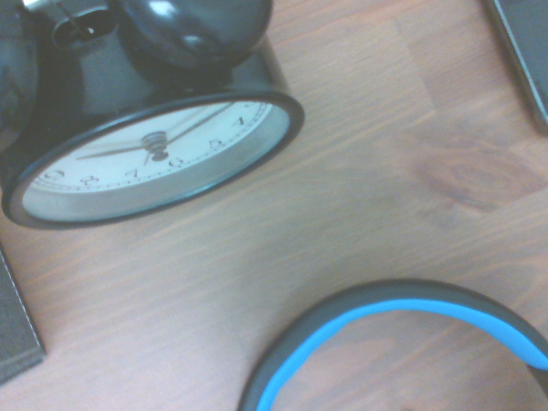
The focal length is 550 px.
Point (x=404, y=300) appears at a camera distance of 212 millimeters.
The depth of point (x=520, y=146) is 240 millimeters.
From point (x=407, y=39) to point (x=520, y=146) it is 67 millimeters.
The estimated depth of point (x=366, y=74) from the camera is 237 millimeters.
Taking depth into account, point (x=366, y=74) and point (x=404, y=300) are 96 millimeters apart.
